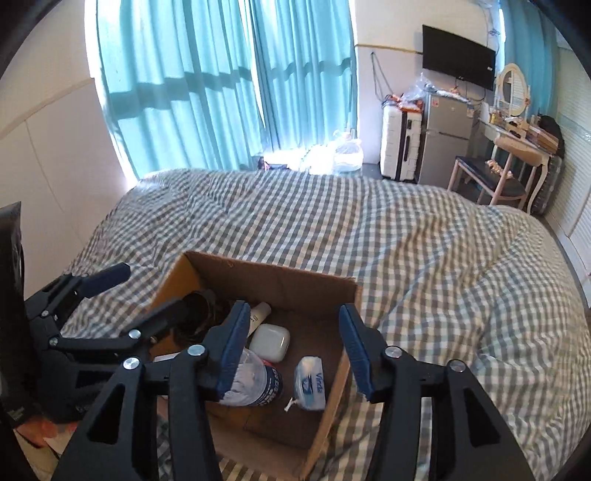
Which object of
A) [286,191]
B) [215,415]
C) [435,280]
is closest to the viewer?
[215,415]

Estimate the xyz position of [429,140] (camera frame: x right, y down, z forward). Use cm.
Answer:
(102.7, -82.1, 138.5)

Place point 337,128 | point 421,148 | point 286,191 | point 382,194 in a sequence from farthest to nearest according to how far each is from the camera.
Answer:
point 337,128
point 421,148
point 286,191
point 382,194

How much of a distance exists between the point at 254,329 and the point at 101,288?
0.633 feet

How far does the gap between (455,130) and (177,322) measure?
197.8 centimetres

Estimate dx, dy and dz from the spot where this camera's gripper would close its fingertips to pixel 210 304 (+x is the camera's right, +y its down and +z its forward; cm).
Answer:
(-10.0, 2.8, 11.6)

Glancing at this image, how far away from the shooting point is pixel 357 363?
0.272 feet

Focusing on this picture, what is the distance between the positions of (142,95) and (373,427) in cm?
138.7

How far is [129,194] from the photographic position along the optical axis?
635 millimetres

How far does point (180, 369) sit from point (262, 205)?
42.9cm

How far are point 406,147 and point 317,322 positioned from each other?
168.2 centimetres

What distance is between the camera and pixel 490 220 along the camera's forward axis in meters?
0.370

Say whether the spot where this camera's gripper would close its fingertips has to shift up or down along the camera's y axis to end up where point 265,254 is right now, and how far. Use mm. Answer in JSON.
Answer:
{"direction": "up", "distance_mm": 27}

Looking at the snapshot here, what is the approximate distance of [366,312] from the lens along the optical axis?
0.933 ft

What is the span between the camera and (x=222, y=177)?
0.592 metres

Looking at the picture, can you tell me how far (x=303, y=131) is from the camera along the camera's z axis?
210.4 cm

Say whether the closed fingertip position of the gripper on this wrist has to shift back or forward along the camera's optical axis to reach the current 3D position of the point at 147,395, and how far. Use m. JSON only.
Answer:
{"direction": "back", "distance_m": 0.073}

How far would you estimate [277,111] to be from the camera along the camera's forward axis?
77.56 inches

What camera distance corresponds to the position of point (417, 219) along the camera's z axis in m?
0.366

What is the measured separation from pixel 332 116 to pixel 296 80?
0.512 m

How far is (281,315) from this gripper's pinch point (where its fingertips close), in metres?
0.183

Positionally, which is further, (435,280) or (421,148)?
(421,148)

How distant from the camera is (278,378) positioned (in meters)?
0.224

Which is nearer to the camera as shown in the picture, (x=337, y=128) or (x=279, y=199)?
(x=279, y=199)

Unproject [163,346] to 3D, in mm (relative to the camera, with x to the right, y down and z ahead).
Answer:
(-167, 124, 234)

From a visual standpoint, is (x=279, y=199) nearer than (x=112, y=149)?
Yes

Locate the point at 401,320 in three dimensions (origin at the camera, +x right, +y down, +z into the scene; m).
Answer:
(0.138, 0.095, 0.263)
